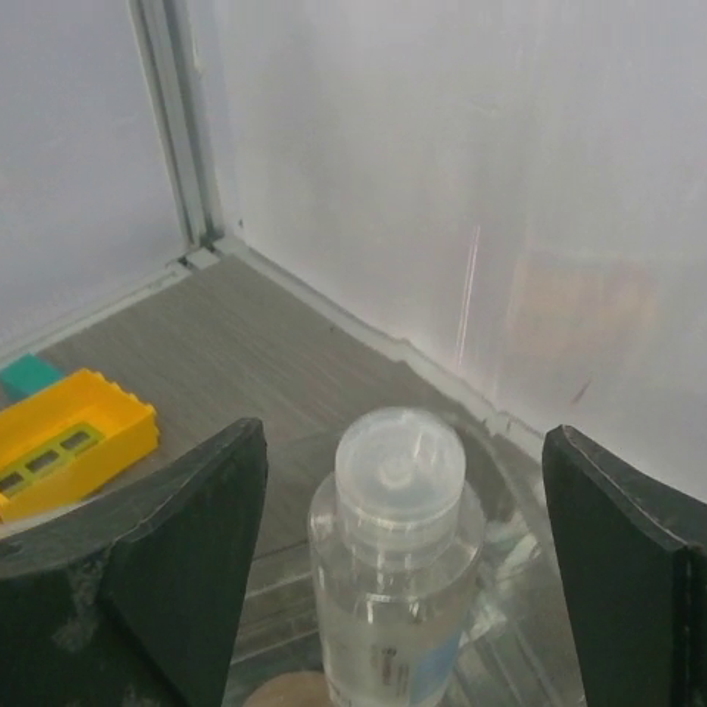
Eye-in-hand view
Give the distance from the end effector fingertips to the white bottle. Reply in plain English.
About 2.5 centimetres from the white bottle.

